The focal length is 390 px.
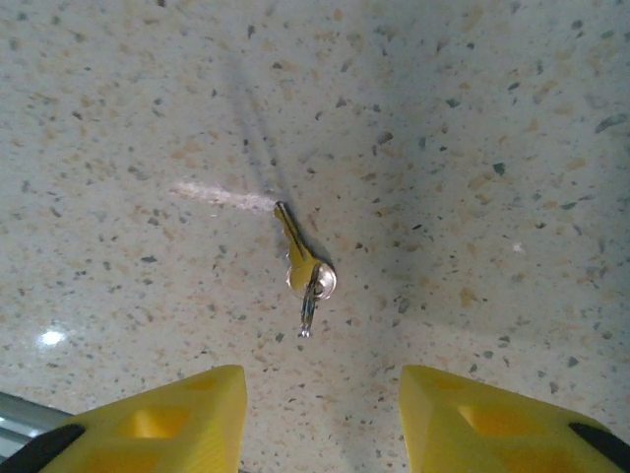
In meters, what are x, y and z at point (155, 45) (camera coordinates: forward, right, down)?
(0.090, -0.038, -0.046)

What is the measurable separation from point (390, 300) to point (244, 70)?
6.8 cm

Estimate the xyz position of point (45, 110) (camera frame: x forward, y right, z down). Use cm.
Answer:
(10.6, -7.5, -3.6)

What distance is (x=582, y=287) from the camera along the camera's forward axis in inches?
3.57

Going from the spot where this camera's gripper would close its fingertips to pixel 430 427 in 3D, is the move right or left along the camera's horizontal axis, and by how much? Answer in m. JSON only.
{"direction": "right", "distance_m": 0.019}

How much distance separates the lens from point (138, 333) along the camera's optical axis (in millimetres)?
138

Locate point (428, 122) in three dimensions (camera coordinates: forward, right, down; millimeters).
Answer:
(83, 24, -25)

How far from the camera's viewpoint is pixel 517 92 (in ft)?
0.251

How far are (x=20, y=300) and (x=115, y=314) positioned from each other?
0.143 feet

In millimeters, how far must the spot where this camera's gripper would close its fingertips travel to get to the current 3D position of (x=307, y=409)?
47

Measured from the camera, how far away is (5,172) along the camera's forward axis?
0.120 metres

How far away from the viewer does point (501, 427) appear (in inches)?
2.85

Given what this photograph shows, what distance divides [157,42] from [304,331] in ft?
0.266

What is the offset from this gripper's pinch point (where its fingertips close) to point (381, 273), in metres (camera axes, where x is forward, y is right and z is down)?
(0.010, 0.016, -0.026)

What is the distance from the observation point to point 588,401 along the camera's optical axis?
104mm

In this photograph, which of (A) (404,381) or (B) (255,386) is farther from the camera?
(B) (255,386)

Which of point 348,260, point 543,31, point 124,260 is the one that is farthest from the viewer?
point 124,260

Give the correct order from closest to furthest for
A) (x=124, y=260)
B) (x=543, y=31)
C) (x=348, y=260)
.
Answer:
(x=543, y=31) < (x=348, y=260) < (x=124, y=260)

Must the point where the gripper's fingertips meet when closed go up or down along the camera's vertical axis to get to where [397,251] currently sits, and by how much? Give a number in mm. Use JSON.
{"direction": "up", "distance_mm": 32}

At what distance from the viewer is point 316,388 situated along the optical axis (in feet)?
0.419

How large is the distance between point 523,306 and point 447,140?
0.047 metres

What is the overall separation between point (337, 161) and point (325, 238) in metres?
0.021

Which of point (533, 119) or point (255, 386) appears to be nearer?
point (533, 119)

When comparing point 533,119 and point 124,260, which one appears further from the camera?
point 124,260

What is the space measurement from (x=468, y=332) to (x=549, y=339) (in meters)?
0.020

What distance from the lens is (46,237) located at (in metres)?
0.128

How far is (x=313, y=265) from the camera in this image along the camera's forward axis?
0.104 metres
